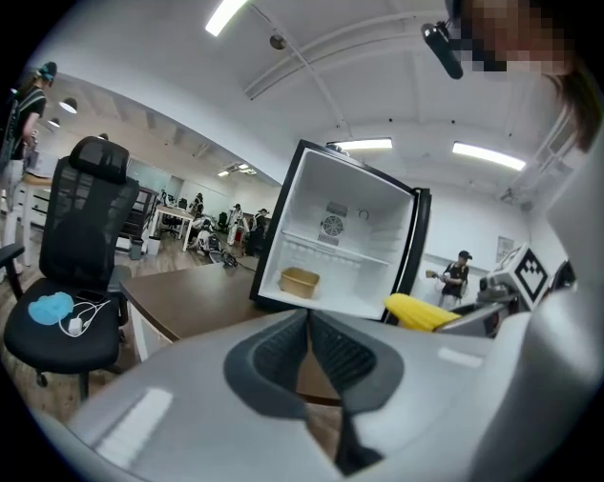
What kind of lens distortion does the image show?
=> Strong wide-angle (fisheye) distortion
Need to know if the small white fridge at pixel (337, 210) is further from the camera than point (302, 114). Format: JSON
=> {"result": false}
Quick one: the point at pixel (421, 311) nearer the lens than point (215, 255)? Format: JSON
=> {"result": true}
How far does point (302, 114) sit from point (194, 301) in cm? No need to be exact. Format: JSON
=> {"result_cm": 353}
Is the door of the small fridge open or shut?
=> Open
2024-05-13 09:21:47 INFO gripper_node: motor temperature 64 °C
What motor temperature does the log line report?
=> 64 °C
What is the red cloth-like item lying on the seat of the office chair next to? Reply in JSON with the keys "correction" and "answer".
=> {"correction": "The item on the seat is light blue, not red.", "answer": "a white cable and plug"}
